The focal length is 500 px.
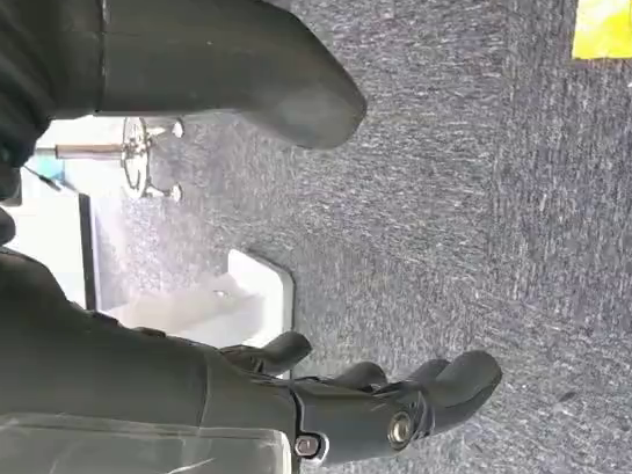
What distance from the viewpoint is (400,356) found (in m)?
0.666

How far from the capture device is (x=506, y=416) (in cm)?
54.0

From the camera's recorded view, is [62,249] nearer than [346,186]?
No

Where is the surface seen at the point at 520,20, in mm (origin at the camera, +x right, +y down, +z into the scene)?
(208, -221, 491)

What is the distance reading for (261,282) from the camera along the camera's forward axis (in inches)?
35.18

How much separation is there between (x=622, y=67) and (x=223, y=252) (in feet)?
2.617

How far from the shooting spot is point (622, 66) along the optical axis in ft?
1.369

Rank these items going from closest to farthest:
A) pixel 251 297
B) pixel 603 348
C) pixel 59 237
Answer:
pixel 603 348
pixel 251 297
pixel 59 237

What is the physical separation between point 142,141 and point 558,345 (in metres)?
1.166

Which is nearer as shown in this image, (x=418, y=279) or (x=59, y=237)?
(x=418, y=279)

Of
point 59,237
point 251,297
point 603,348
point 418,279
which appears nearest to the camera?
point 603,348

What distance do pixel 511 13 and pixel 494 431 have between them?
458mm

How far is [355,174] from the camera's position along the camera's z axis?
2.331 feet

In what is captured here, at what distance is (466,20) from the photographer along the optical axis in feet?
1.782

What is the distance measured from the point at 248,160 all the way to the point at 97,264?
1.085 metres

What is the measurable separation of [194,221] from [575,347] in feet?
2.845

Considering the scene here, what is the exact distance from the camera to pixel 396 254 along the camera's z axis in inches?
25.93

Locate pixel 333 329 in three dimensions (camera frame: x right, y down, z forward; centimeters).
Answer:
(2.9, 14.4, 77.8)

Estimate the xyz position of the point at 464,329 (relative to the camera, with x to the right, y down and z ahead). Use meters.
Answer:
(0.176, 0.110, 0.578)

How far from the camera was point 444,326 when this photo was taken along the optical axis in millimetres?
601

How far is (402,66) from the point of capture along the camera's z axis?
623mm

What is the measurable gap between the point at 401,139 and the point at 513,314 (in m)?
0.256
